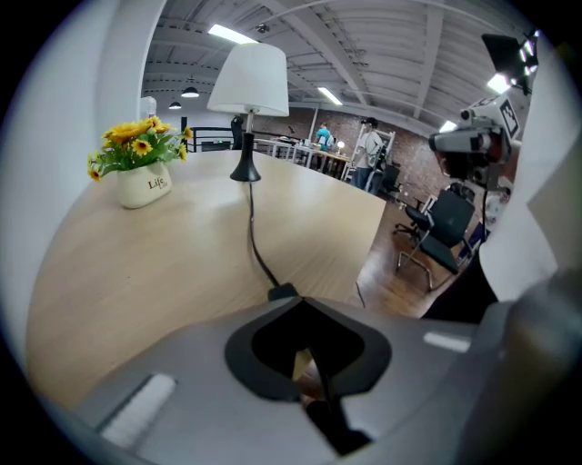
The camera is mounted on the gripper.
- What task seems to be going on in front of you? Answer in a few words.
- Handling a table lamp's cord
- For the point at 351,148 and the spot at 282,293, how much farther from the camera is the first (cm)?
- 404.3cm
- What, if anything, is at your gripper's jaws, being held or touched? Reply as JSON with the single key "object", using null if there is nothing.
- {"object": "black cord"}
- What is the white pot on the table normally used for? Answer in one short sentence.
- It is used to hold flowers or a plant.
